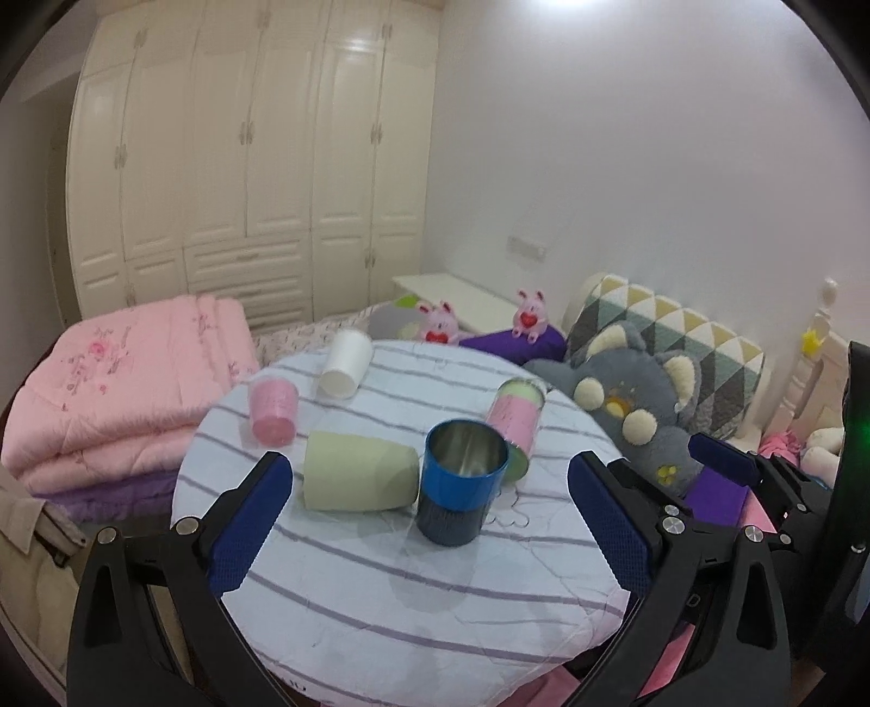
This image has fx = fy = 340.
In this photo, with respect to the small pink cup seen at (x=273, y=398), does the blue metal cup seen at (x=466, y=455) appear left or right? right
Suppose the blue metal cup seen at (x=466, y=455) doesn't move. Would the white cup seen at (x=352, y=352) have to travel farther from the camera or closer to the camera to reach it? closer
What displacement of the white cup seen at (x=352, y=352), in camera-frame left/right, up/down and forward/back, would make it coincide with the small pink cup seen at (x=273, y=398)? left 72 mm, down 56 mm and back 110 mm
